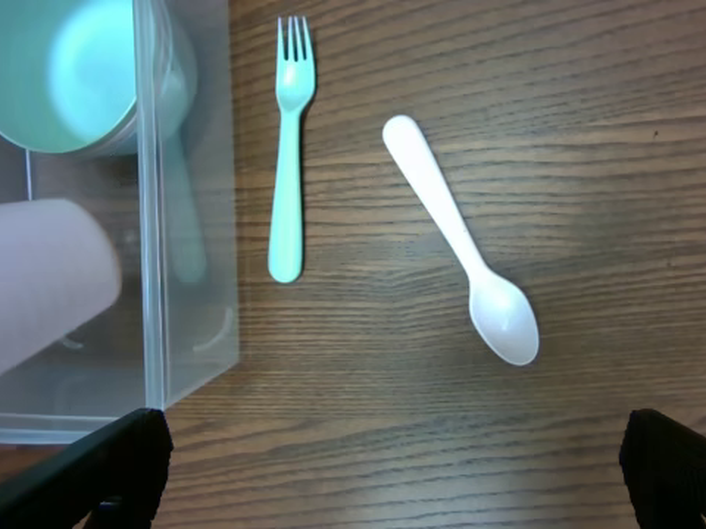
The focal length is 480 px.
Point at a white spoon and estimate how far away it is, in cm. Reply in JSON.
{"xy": [499, 306], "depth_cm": 26.8}
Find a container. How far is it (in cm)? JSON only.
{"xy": [155, 346], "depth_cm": 21.5}
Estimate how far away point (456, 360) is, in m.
0.284
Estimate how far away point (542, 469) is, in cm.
27.6
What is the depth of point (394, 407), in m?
0.293
